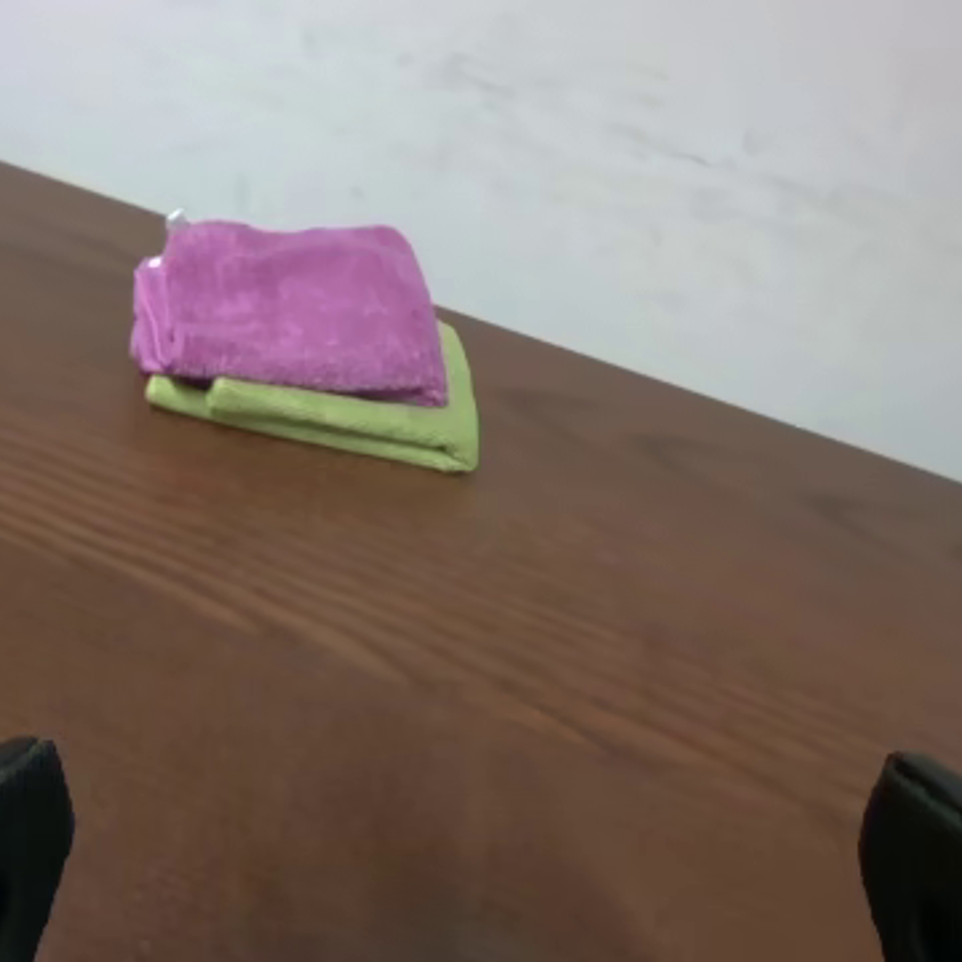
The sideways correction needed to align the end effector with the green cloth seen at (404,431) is 2.9 cm to the left.
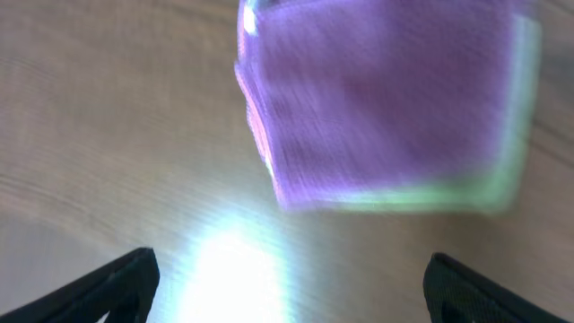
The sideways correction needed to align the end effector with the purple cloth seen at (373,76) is 6.1 cm to the right.
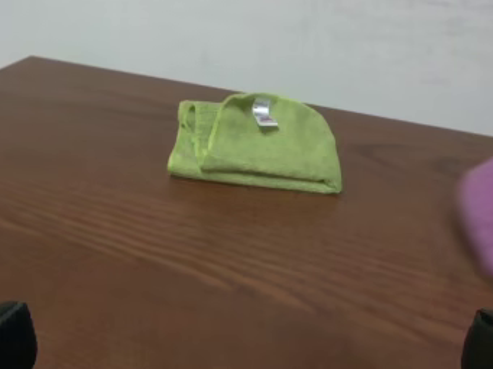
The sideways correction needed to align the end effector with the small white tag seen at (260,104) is 1.4 cm to the right.
